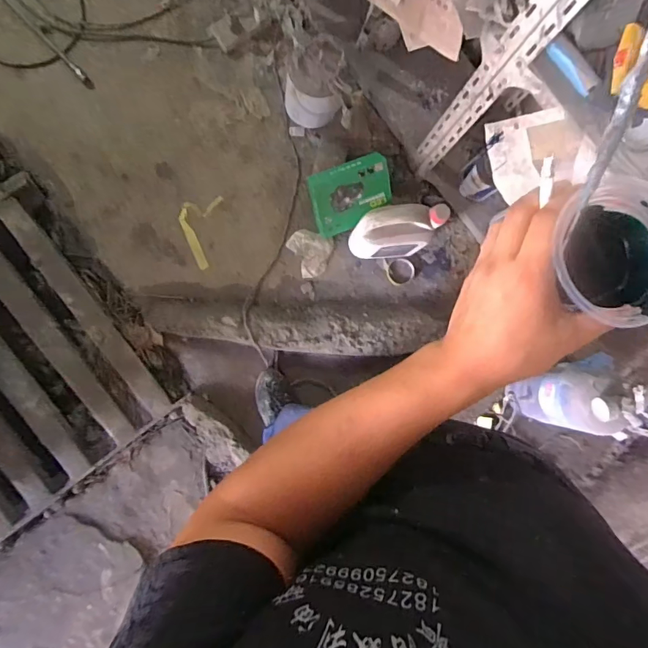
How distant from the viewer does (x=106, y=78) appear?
4.522 ft

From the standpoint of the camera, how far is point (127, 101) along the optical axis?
4.544 ft

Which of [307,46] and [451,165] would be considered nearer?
[307,46]

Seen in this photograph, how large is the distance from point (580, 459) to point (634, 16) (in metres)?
1.189

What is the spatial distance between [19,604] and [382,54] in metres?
1.837

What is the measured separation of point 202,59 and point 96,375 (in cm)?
101.6

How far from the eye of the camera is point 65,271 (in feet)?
4.302

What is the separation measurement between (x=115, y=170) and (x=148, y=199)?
0.131 meters

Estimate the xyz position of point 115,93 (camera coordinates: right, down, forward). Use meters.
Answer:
(-0.652, -0.721, 1.380)

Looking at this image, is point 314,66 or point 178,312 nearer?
point 314,66

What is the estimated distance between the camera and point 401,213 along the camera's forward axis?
113.3cm

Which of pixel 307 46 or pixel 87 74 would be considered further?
pixel 87 74

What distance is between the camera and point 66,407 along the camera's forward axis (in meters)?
1.278

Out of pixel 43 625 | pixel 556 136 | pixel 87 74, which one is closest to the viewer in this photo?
pixel 556 136

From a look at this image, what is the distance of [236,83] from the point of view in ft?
4.568

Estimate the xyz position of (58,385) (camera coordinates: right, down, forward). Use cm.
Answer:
(-77.8, 17.9, 130.0)

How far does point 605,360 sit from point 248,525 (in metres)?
1.438

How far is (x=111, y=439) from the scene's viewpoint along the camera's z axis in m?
1.249

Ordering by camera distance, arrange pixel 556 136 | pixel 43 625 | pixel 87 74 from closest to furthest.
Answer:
pixel 556 136 → pixel 43 625 → pixel 87 74

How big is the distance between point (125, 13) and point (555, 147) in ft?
4.409

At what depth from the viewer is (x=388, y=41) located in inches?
49.06

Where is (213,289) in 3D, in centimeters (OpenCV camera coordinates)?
(-33.3, -10.5, 133.4)

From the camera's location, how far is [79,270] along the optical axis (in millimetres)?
1317
